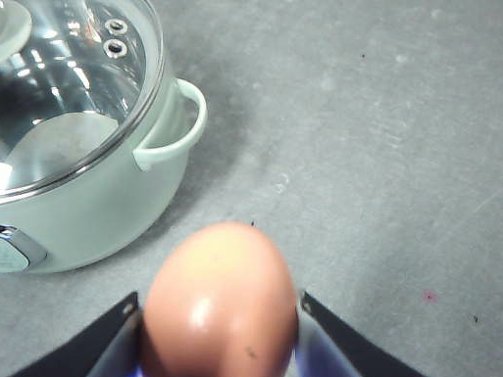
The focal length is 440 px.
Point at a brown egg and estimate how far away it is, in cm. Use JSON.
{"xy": [220, 321], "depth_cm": 10.2}
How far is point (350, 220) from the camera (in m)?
0.40
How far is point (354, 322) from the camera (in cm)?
35.8
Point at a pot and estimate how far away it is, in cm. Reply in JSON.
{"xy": [47, 136], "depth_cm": 44.1}
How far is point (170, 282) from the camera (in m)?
0.11
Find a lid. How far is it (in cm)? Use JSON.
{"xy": [25, 79], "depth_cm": 43.1}
